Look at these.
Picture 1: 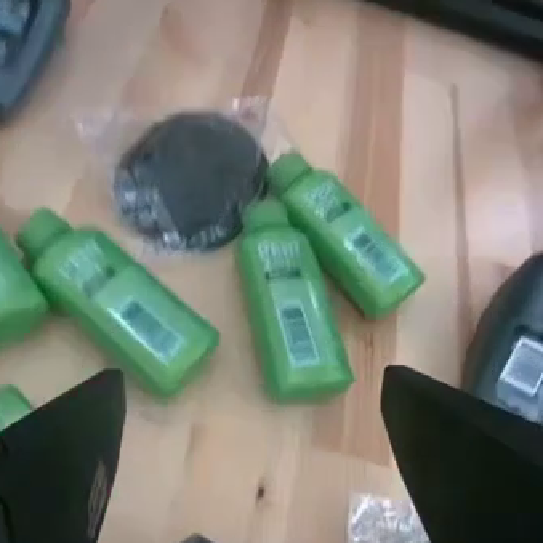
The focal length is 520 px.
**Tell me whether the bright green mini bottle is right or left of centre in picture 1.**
right

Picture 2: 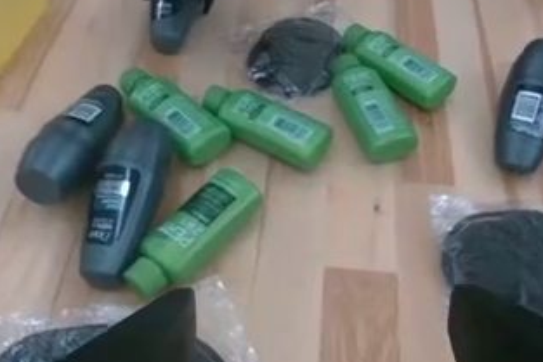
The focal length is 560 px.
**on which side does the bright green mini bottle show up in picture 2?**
left

